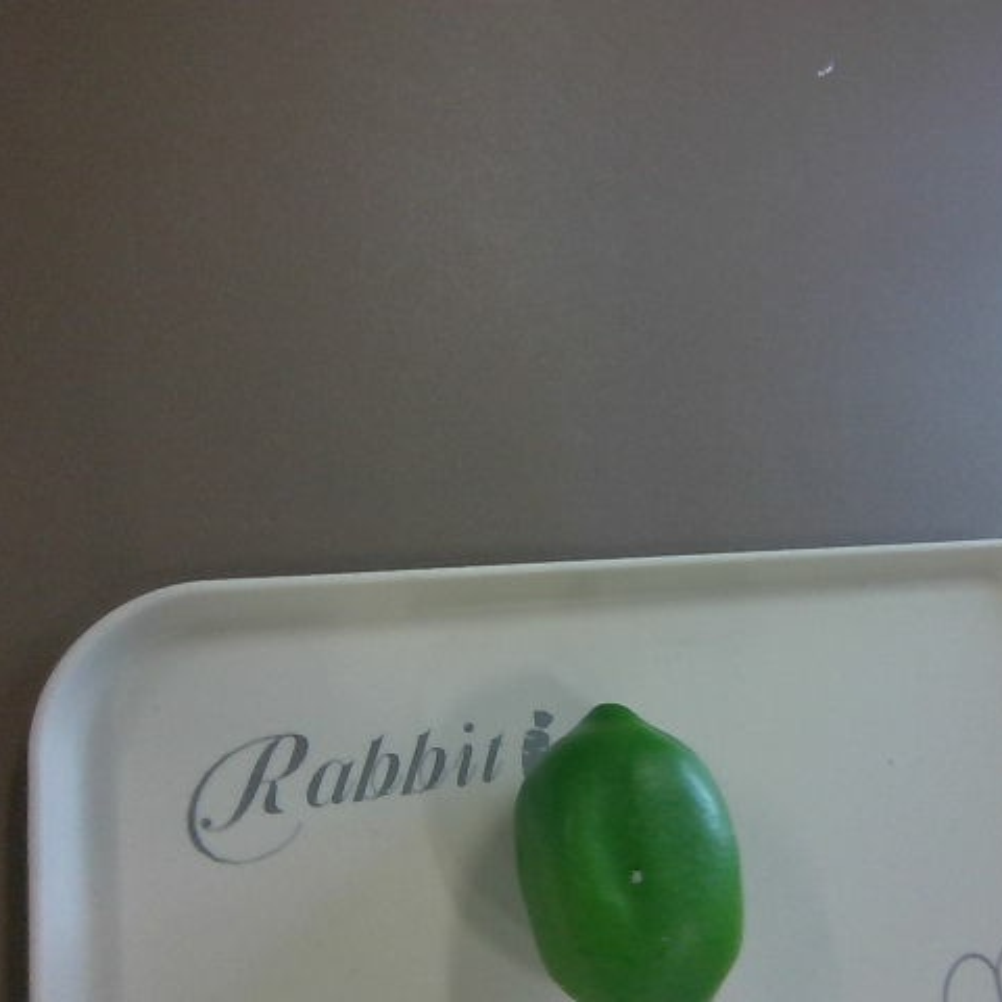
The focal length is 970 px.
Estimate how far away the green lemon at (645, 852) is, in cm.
21.9
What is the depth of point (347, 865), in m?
0.228
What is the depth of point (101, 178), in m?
0.247
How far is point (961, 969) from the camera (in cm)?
28.6
